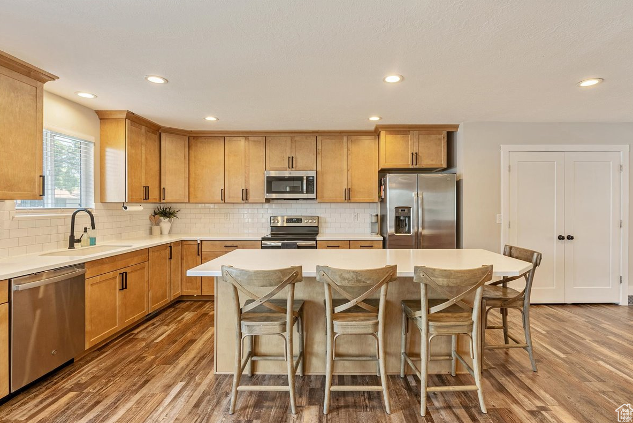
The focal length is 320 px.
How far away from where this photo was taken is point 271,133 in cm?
464

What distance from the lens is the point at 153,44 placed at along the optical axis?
83.8 inches

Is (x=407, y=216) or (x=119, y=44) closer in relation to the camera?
(x=119, y=44)

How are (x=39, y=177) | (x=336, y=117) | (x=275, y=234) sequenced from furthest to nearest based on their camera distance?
(x=275, y=234) > (x=336, y=117) > (x=39, y=177)

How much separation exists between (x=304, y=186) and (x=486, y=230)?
2.49m

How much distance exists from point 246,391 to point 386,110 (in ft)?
9.99

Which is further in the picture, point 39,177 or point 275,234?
point 275,234

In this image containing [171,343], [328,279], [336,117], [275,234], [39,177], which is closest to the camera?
[328,279]

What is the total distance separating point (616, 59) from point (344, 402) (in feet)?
10.3

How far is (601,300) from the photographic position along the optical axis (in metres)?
4.17

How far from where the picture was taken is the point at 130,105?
343 centimetres

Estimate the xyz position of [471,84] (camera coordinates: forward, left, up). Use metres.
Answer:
(2.82, -1.37, 1.12)

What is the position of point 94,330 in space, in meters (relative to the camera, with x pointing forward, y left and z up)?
(2.79, 1.93, -1.04)

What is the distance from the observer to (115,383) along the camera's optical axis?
235 cm

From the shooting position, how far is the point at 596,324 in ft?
11.4

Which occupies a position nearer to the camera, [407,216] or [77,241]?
[77,241]

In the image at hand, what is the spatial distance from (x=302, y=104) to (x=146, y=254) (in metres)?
2.40

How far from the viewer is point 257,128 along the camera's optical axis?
4.48 m

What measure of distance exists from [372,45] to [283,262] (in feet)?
5.36

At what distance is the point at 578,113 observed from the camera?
3696 mm

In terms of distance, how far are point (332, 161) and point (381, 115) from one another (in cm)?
109

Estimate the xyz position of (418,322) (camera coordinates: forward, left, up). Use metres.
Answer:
(2.07, -0.66, -0.72)

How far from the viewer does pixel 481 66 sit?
2.44m
